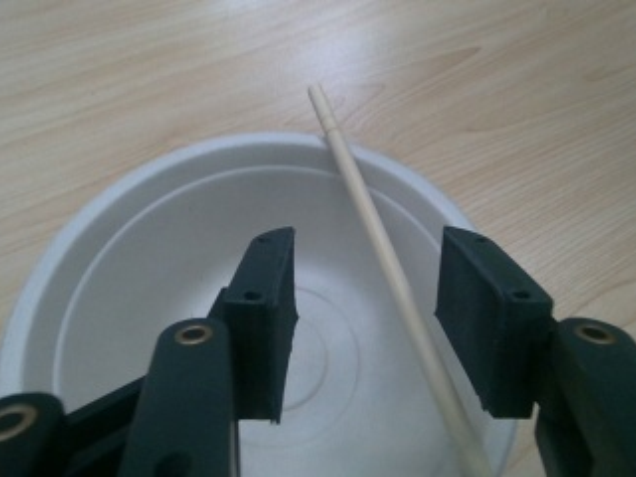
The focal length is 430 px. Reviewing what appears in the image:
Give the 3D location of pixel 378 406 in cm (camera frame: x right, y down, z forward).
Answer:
(2.1, 5.8, 14.9)

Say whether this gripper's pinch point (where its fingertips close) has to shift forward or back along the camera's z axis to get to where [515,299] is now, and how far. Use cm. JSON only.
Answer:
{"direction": "back", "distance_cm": 4.0}

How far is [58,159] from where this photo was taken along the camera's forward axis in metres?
0.206

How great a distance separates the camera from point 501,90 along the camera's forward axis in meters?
0.244

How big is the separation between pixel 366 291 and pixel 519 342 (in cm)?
9.6

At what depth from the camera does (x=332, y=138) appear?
14.8 cm

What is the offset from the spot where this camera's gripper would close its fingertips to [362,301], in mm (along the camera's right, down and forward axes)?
(6, 17, 55)

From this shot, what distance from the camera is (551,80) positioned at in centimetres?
25.0

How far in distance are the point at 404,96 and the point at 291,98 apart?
0.206 ft

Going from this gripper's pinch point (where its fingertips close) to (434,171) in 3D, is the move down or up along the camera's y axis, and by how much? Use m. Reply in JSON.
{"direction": "up", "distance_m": 0.040}

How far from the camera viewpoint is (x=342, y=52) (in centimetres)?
25.7

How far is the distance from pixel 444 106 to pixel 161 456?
0.745 ft

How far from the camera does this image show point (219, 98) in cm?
23.2

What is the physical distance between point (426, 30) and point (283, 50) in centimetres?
9.4

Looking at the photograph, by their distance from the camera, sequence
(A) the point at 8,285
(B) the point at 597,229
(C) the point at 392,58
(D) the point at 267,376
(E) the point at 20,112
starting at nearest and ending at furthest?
(D) the point at 267,376
(A) the point at 8,285
(B) the point at 597,229
(E) the point at 20,112
(C) the point at 392,58

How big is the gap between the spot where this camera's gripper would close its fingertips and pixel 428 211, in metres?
0.039

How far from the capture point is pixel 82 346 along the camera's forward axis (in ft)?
0.406

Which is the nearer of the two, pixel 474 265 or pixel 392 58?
pixel 474 265

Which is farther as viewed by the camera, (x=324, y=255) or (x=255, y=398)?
(x=324, y=255)

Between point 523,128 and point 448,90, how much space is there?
0.152 feet

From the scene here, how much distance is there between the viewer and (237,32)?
26.5cm

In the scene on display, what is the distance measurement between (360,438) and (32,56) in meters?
0.266

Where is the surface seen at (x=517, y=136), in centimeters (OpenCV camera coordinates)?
(10.5, -5.4, 22.4)

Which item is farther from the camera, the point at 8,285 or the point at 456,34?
the point at 456,34

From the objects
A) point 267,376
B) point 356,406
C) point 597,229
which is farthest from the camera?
point 597,229

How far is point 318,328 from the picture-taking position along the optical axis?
0.164 m

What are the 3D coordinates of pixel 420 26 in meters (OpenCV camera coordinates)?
(0.066, -0.136, 0.275)
